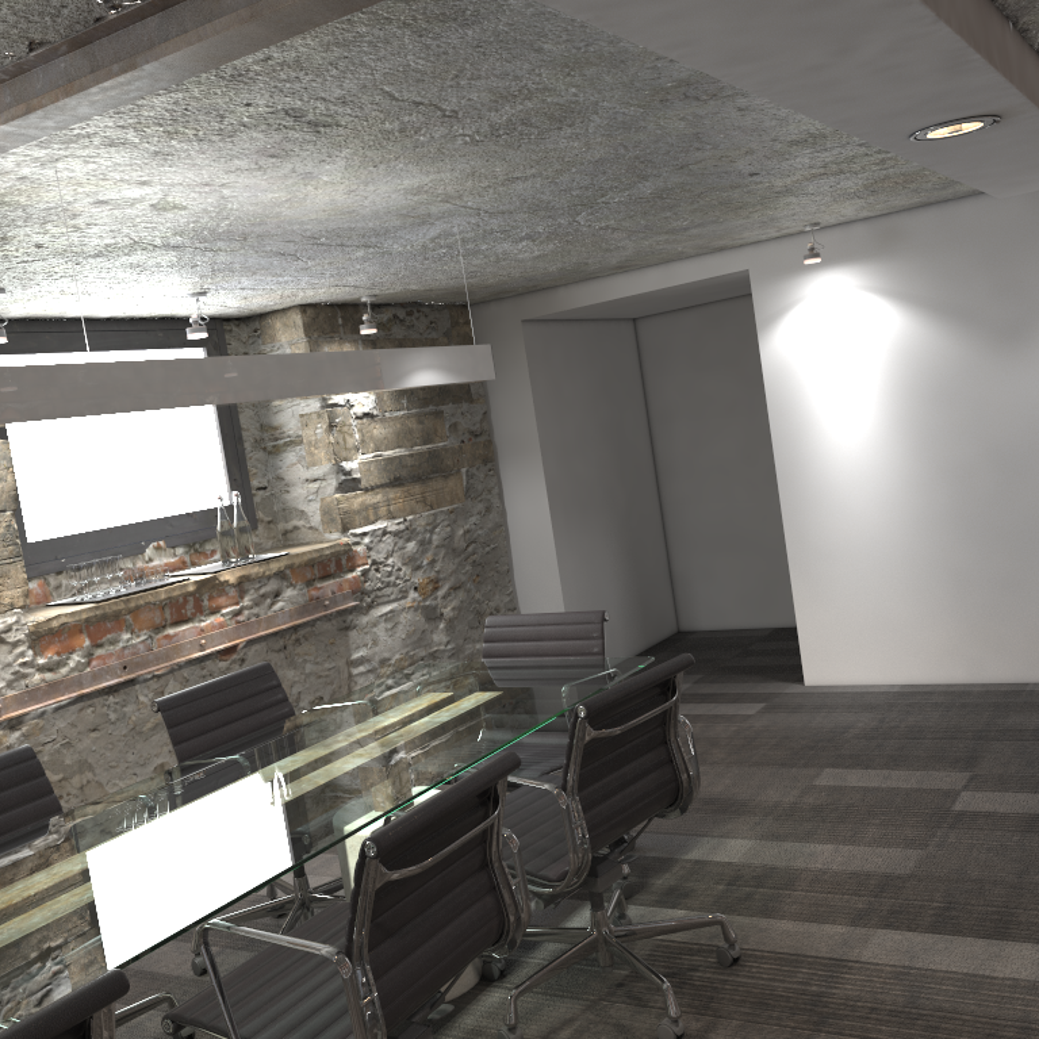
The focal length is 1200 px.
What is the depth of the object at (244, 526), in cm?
502.6
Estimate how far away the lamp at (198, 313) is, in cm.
458.9
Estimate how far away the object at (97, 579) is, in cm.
445.2
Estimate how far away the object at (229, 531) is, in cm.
494.7
